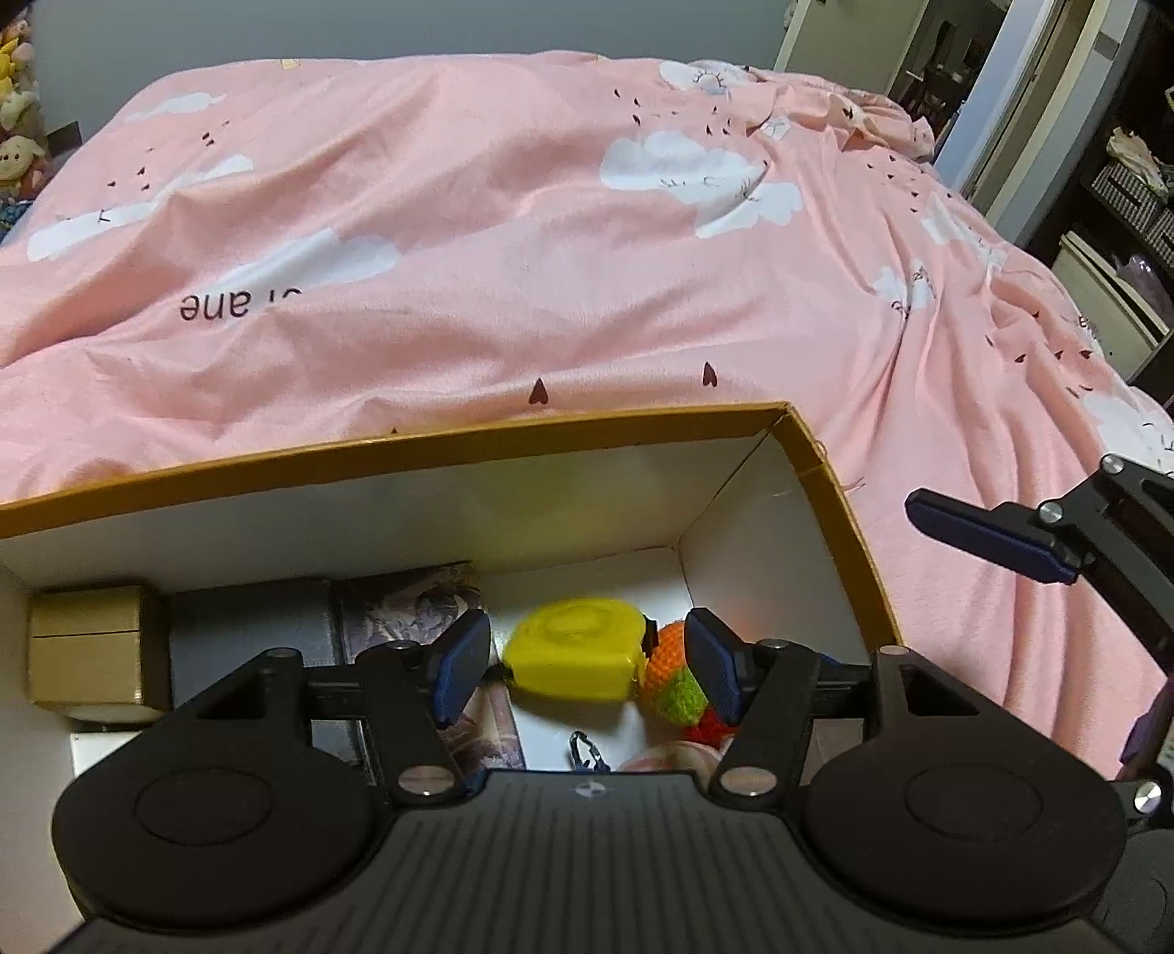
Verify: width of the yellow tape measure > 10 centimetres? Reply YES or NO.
NO
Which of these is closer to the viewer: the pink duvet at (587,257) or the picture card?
the picture card
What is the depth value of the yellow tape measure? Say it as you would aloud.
nineteen centimetres
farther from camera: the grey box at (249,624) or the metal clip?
the metal clip
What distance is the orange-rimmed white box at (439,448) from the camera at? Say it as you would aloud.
fourteen centimetres
